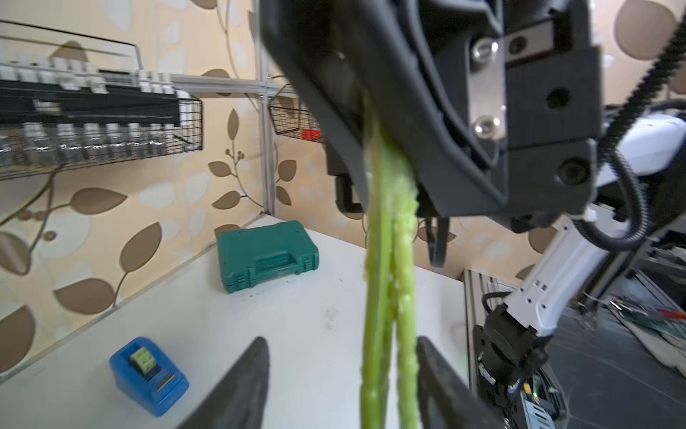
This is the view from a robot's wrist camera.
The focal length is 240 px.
The green case near column 267, row 254 lies at a distance from the blue tape dispenser near column 149, row 374 of about 0.30 meters.
The physical length of the green case comes to roughly 0.24 meters.
